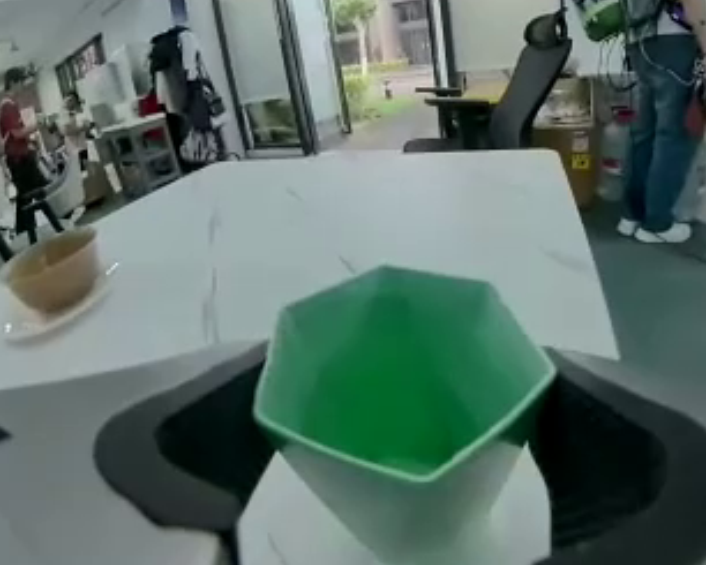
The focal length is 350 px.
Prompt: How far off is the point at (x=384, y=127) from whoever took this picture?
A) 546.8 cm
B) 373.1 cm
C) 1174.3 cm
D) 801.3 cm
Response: B

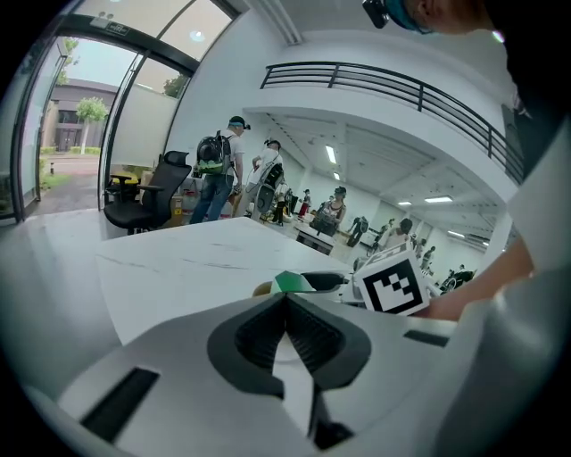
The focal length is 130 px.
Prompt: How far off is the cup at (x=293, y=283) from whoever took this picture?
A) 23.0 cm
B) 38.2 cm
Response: A

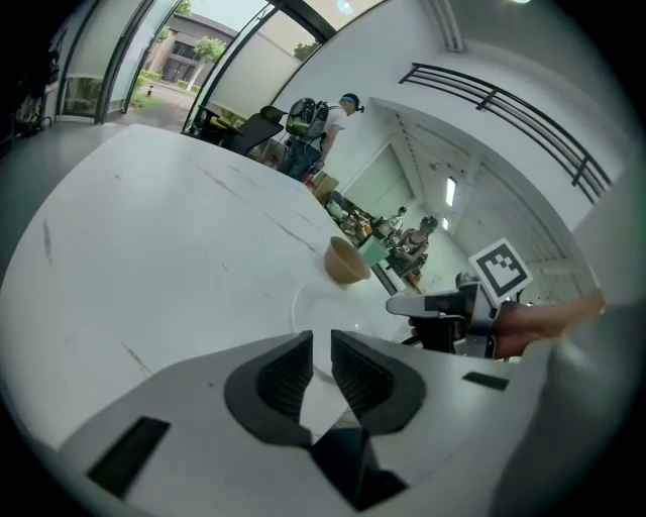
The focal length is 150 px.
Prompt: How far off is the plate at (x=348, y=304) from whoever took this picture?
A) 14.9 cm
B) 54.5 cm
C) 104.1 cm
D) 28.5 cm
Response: D

